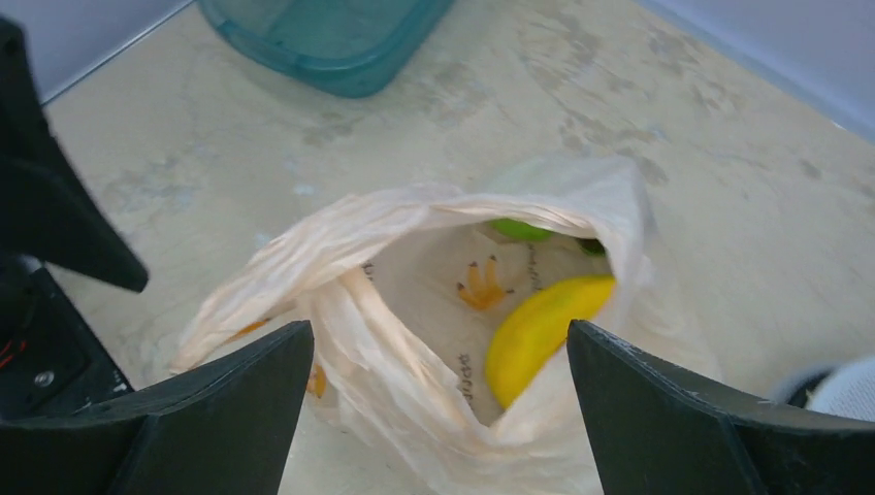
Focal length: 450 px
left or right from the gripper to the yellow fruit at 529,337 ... right
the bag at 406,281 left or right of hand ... left
